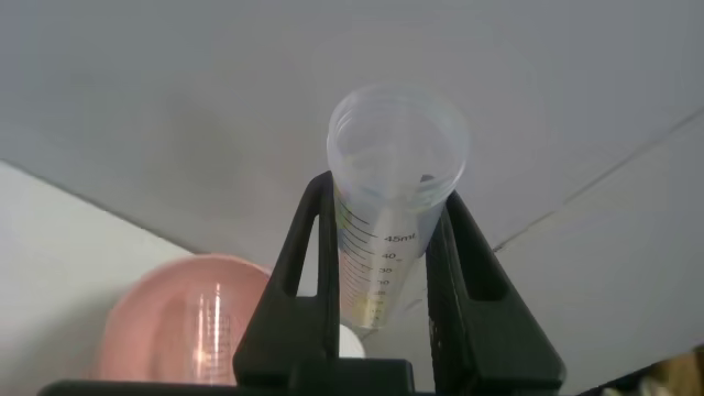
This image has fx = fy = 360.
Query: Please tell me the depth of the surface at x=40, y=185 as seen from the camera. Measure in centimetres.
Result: I'd say 26.5 centimetres.
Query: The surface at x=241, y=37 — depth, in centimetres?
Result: Around 21.7 centimetres.
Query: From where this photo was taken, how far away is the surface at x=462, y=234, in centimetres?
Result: I'd say 9.5 centimetres.
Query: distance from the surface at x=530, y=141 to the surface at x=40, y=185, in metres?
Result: Straight line: 0.372 metres.
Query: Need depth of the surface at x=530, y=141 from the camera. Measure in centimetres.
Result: Depth: 27.2 centimetres.
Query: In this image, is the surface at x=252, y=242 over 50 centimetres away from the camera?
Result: no
